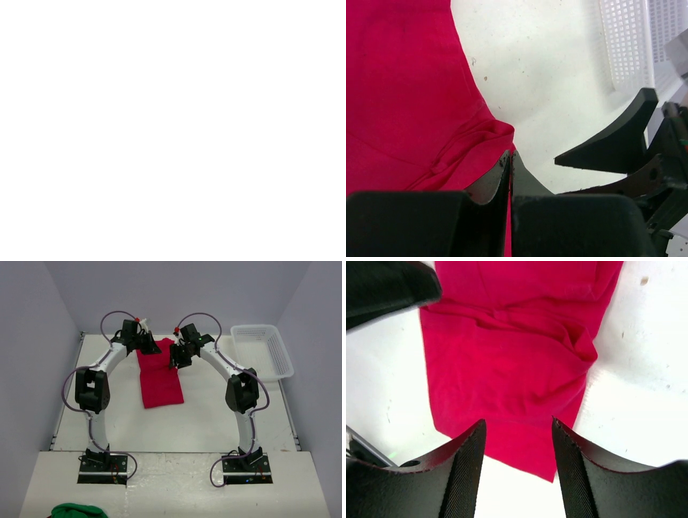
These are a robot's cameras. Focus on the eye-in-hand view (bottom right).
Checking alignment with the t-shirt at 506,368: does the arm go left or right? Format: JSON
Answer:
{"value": "left"}
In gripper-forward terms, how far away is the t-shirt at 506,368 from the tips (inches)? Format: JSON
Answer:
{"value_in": 3.9}
